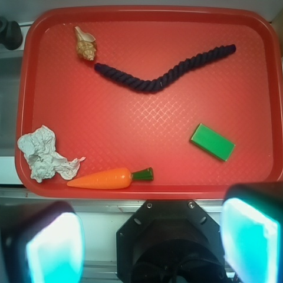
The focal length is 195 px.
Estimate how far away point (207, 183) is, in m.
0.290
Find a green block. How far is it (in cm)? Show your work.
Location: (212, 141)
Edges: (194, 131), (230, 153)
Apparent size = sqrt((230 - 194)**2 + (153 - 131)**2) = 42 px
True size ~ 6.2 cm
Depth = focal length * true size / apparent size = 195 * 6.2 / 42 = 28.8 cm
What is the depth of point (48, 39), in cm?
30.1
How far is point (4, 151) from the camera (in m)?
0.288
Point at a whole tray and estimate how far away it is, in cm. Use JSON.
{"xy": [150, 126], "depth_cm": 29.3}
